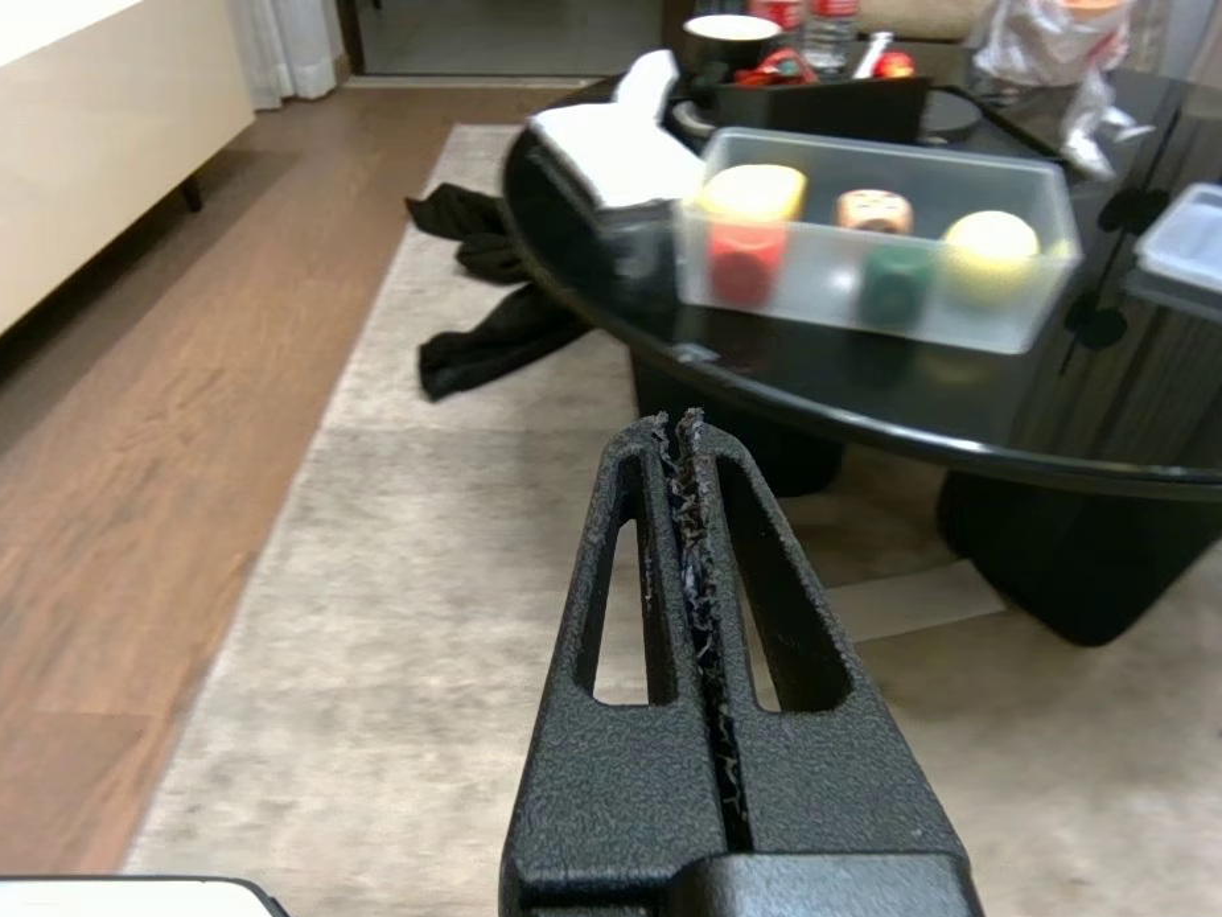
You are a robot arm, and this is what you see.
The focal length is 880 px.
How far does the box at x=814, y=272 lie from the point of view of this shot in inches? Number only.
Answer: 23.3
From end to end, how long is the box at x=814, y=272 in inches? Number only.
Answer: 10.1
